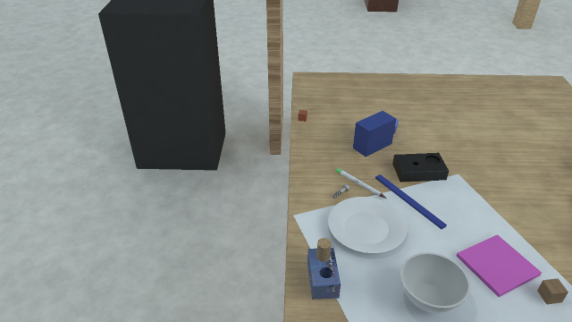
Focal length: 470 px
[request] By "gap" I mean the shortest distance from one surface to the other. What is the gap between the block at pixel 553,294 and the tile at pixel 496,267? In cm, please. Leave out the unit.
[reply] 1.9
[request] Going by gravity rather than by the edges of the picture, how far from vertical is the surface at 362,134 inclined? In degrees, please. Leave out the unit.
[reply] 0
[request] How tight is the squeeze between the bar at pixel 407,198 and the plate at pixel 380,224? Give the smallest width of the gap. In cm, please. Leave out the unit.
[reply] 4.3
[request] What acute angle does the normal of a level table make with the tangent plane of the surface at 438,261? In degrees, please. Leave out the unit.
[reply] 18
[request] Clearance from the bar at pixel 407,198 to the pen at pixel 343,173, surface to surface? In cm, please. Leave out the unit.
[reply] 2.6
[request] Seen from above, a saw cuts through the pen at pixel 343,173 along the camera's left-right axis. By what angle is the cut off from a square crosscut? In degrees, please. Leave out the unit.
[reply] 45
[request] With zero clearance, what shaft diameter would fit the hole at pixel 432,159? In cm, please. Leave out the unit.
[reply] 3.2
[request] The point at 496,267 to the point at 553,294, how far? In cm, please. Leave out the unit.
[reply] 9.2
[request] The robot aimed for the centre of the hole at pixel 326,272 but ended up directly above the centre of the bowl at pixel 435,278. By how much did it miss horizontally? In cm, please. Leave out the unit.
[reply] 16.8
